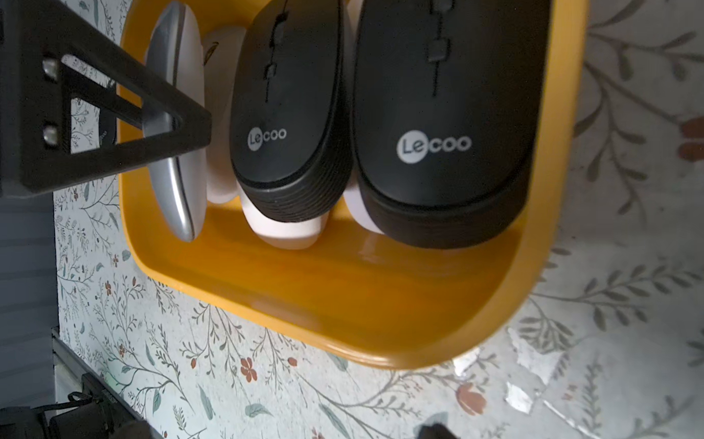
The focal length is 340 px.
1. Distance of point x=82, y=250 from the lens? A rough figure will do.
roughly 18 inches
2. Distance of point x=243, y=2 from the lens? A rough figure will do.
roughly 8 inches
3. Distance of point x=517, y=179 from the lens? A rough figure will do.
roughly 4 inches
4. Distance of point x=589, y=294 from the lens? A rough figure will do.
roughly 6 inches
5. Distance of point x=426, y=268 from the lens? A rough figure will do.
roughly 7 inches
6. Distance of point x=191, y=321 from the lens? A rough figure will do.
roughly 11 inches
